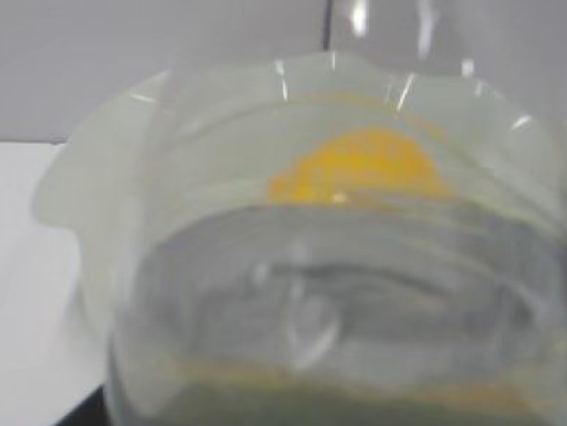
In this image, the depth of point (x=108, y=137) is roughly 0.27 meters.
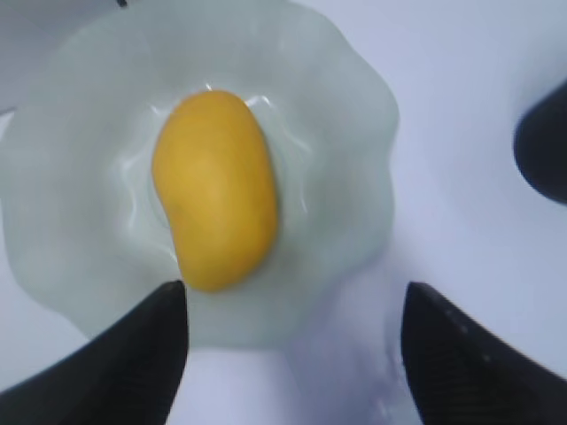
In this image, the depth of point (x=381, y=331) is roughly 0.25 meters.
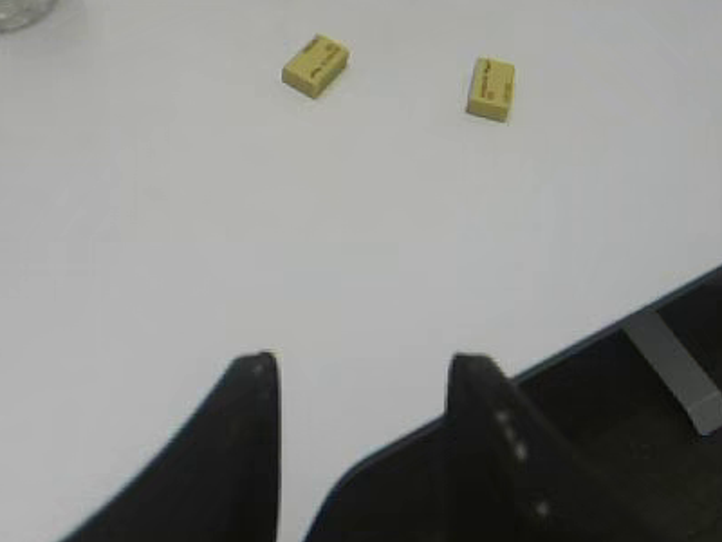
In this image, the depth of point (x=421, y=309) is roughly 0.39 meters.
